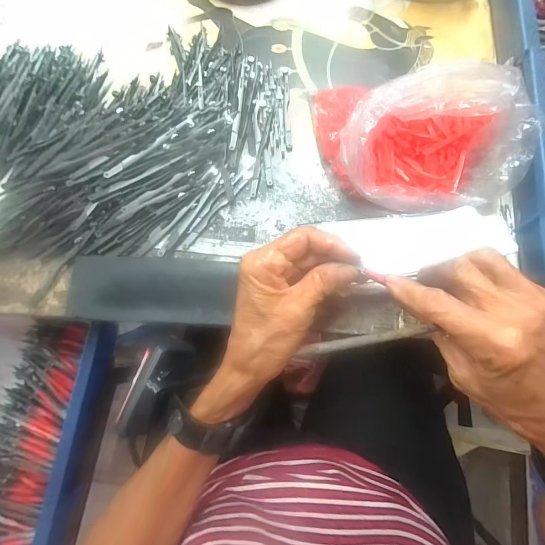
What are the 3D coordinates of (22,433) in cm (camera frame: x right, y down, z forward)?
(-29.5, 18.9, 47.2)

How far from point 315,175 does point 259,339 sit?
0.674ft

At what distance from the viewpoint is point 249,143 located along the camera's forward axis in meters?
0.367

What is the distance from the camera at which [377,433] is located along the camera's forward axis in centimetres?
39.3

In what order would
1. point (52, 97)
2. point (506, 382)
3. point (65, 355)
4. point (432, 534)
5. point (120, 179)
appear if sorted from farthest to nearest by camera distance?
point (65, 355)
point (52, 97)
point (120, 179)
point (432, 534)
point (506, 382)

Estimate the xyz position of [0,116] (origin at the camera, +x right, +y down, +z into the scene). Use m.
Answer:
(-0.280, -0.165, 0.387)

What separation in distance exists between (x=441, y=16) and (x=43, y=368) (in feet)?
2.155

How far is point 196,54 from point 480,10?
0.337m

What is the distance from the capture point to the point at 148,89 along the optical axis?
1.284ft

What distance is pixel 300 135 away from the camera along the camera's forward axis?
0.370 meters

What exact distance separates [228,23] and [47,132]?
0.780ft

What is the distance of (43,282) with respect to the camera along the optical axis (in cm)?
36.8

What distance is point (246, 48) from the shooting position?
1.292 ft

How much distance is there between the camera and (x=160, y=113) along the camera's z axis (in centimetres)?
35.7

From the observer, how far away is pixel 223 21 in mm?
411

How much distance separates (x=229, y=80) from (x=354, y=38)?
0.526ft

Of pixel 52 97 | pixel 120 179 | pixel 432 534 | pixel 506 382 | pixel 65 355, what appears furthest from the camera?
pixel 65 355

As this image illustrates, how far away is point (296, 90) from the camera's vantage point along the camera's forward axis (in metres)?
0.380

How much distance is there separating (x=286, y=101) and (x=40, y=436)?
48.3cm

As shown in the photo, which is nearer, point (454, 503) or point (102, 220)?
point (102, 220)

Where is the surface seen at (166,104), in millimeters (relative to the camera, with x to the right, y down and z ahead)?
(-107, -175, 365)
